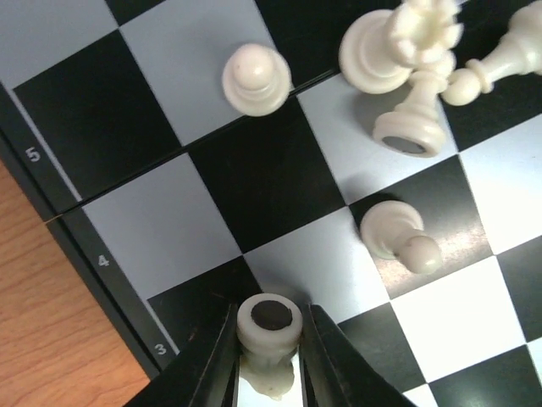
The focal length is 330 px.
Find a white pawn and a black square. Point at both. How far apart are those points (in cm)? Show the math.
White pawn: pixel (392, 225), depth ~ 8.1 cm
Black square: pixel (264, 171), depth ~ 8.7 cm
Difference in the image plane ~ 3.4 cm
Depth difference = 8.7 - 8.1 = 0.6 cm
Distance = sqrt(difference in the image plane**2 + depth difference**2) = sqrt(3.4**2 + 0.6**2) = 3.5 cm
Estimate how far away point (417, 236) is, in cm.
7.0
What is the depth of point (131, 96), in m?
0.082
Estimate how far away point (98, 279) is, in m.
0.094
